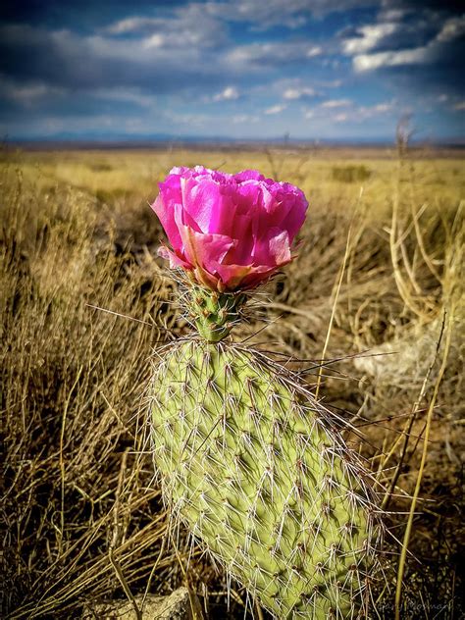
What's the depth to the rock at <148, 608>? -> I'd estimate 378 millimeters.
Need the closer of the surface at <66, 288> and the surface at <251, 387> to the camera. -> The surface at <251, 387> sits closer.
What's the distance to the pink cactus flower from the camera position? -> Estimated at 299 millimeters.
